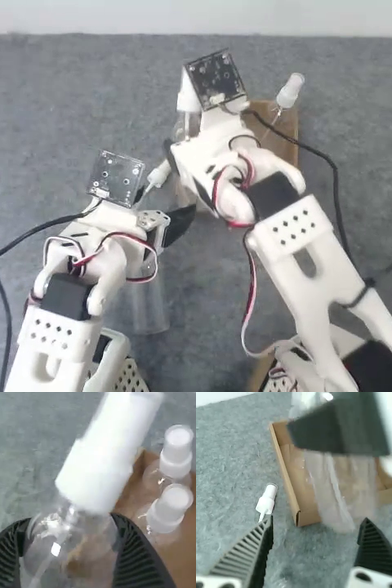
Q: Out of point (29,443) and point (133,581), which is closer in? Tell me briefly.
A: Closer: point (133,581)
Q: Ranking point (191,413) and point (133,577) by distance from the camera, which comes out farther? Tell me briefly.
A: Point (191,413) is more distant.
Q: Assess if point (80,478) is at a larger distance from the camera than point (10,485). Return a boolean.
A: false
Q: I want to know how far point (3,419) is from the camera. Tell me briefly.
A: I'd say 416 millimetres.
